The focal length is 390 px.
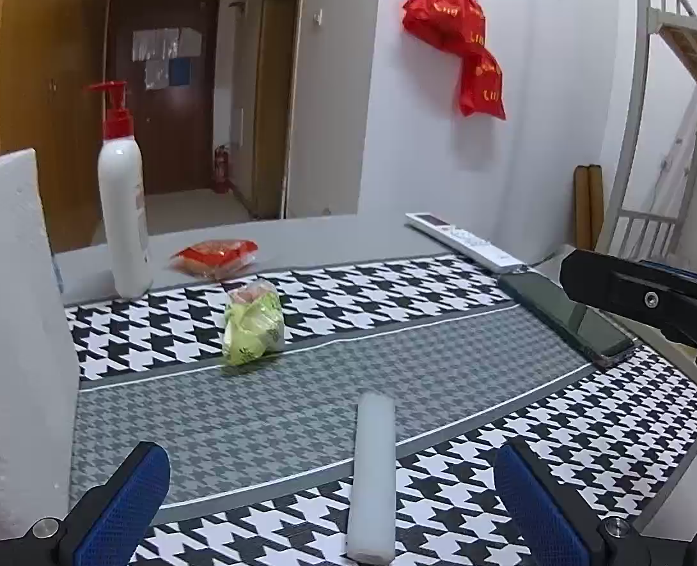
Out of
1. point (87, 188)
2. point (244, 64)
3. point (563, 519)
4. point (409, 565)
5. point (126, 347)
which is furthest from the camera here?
point (244, 64)

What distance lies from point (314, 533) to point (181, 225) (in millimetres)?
2832

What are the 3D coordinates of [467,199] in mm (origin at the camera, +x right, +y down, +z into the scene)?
(516, -371, 1645)

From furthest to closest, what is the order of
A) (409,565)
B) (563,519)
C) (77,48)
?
1. (77,48)
2. (409,565)
3. (563,519)

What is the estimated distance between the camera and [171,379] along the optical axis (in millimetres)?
242

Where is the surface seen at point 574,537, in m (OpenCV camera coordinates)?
(0.050, 0.052, 0.061)

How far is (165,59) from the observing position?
290.4 centimetres

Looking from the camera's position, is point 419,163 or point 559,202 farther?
point 559,202

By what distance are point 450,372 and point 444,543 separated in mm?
138

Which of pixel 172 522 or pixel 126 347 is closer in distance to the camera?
pixel 172 522

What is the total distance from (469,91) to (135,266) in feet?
4.662

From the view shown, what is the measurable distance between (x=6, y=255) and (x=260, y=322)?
0.169 m

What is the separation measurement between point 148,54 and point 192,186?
141.4cm

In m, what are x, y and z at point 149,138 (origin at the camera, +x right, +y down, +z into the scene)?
(-1.819, -1.404, 3.168)

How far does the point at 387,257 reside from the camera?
18.18 inches

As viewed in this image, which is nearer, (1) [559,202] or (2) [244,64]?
(1) [559,202]

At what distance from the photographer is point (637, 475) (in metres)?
0.190

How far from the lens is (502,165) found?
5.412 feet

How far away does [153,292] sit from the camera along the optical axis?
1.122 ft

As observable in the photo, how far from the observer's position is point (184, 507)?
0.158 meters

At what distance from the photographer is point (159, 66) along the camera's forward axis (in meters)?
2.907

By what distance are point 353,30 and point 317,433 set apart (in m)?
1.505

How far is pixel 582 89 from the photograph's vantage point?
1.662 metres
